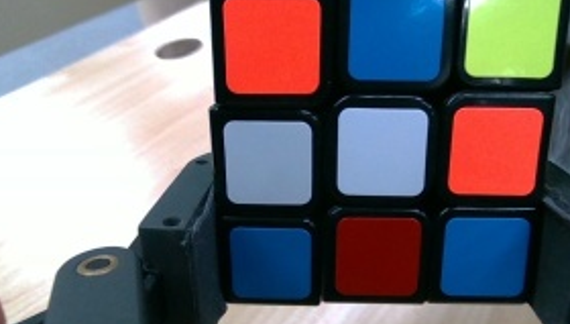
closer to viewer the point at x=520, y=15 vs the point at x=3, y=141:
The point at x=520, y=15
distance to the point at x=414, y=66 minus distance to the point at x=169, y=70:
-0.36m
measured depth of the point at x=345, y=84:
0.08m
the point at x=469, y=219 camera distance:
0.08m
